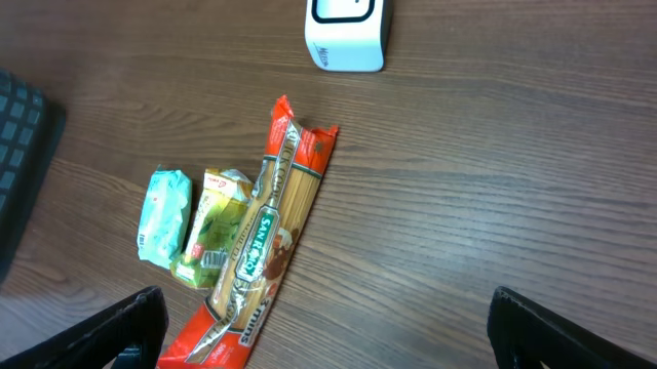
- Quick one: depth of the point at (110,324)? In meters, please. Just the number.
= 0.071
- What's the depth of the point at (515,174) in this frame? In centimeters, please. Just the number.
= 32.6
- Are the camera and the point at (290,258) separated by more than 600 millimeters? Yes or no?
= no
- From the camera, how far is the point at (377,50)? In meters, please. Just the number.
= 0.370
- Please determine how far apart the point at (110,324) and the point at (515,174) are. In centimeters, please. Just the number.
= 34.8
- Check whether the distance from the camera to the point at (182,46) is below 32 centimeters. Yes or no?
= no
